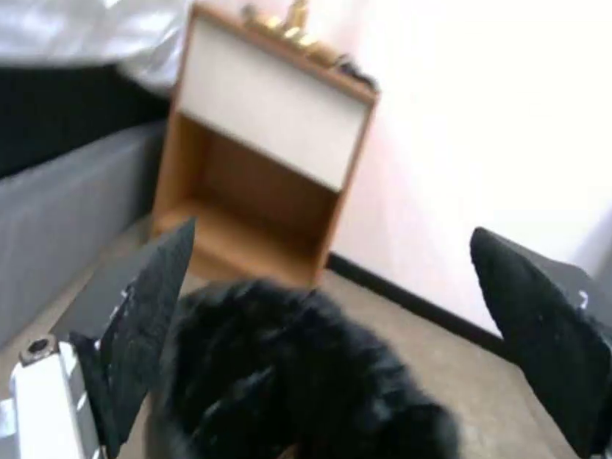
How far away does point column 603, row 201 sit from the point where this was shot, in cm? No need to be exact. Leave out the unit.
103

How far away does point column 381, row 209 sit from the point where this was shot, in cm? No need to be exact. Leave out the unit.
111

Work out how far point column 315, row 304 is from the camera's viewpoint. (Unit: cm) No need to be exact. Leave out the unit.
38

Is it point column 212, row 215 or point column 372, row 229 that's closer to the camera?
point column 212, row 215

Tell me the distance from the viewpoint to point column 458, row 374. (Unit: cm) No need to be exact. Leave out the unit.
101

